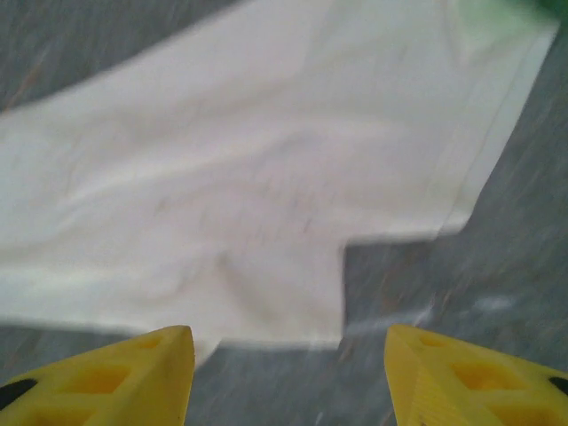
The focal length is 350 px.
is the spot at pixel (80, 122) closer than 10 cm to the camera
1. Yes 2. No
2

